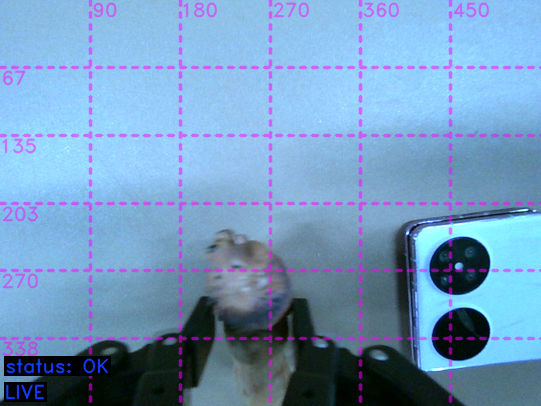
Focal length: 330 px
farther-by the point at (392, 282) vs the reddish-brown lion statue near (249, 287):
0.071 m
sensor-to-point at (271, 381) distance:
0.144 m
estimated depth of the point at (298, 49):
0.169 m
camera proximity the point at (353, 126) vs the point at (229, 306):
the point at (229, 306)
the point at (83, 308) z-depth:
0.193 m
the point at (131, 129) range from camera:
0.176 m
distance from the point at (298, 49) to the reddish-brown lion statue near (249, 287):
0.123 m
